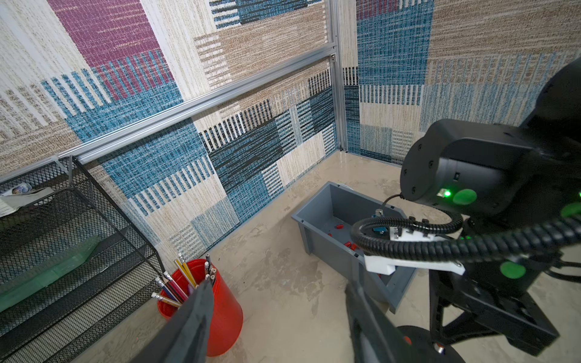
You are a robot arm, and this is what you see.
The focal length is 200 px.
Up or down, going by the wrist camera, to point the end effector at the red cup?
Down.
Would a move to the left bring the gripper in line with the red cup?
Yep.
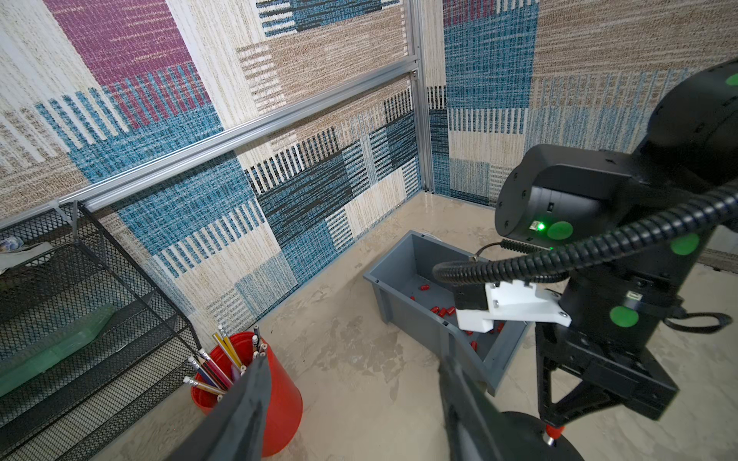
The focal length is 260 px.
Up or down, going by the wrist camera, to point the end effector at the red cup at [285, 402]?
Down.
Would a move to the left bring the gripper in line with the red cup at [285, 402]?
Yep.
